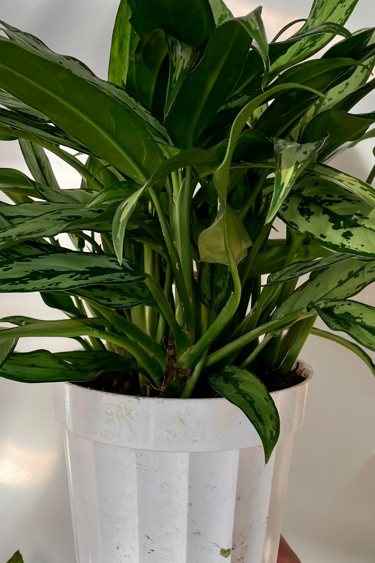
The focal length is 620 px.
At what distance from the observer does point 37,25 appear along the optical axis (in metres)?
0.86

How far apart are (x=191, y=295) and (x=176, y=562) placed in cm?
23

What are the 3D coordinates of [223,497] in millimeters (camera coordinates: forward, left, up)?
(547, -30, -183)

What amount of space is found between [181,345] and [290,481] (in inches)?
21.4

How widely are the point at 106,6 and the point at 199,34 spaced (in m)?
0.49

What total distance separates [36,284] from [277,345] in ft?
0.97

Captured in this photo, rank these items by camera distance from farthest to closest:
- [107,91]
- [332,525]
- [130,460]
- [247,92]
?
1. [332,525]
2. [130,460]
3. [247,92]
4. [107,91]

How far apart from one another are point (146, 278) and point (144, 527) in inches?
9.5

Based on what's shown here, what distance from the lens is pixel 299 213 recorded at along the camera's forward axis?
420 mm

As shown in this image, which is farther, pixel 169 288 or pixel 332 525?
pixel 332 525

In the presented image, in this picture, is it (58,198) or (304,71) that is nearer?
(304,71)

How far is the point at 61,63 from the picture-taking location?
39 cm

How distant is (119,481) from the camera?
56 centimetres

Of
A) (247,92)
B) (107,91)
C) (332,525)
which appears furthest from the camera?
(332,525)

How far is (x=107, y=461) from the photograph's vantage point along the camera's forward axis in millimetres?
558

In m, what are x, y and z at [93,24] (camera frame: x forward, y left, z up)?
(0.87, 0.14, 0.37)

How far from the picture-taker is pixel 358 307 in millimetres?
451

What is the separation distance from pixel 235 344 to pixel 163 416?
0.08 meters

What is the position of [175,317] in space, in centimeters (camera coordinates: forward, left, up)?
(56, 1, -3)

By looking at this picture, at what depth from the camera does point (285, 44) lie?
465 mm

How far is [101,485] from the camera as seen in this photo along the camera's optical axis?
0.57 m

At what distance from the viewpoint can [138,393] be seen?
591mm

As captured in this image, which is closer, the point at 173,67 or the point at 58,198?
the point at 173,67
